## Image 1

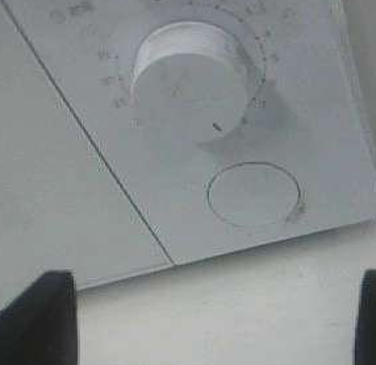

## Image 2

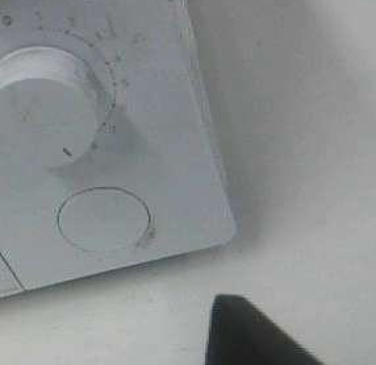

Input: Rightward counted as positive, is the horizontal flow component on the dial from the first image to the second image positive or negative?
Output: negative
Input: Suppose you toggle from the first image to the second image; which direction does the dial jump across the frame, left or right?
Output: left
